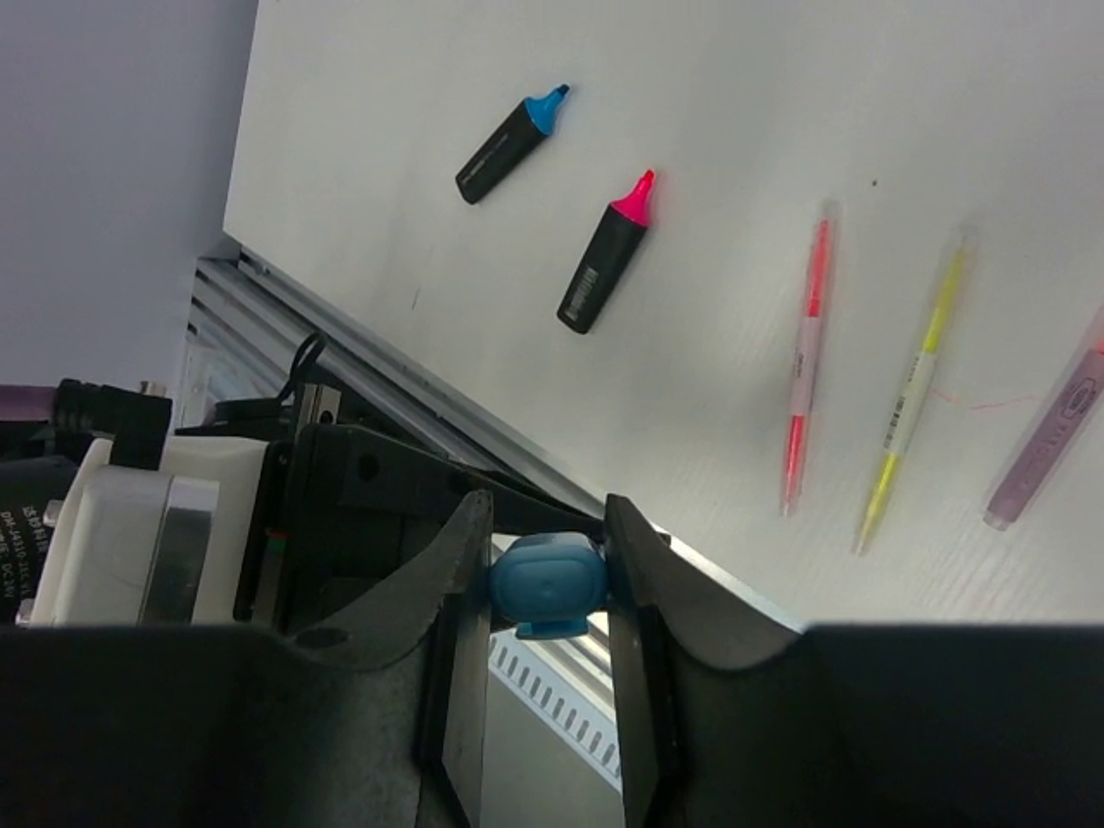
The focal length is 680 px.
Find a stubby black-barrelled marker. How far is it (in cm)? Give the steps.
Position in the image: (530, 121)
Opposite edges: (461, 193), (567, 87)
Size in the image = √((567 - 461)² + (193 - 87)²) = 150 px
Physical size ≈ 9.5 cm
Distance = focal length · physical size / size in the image = 680 · 9.5 / 150 = 43.1 cm
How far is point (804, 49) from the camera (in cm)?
31.8
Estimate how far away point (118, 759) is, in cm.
3.0
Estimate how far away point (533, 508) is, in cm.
22.0
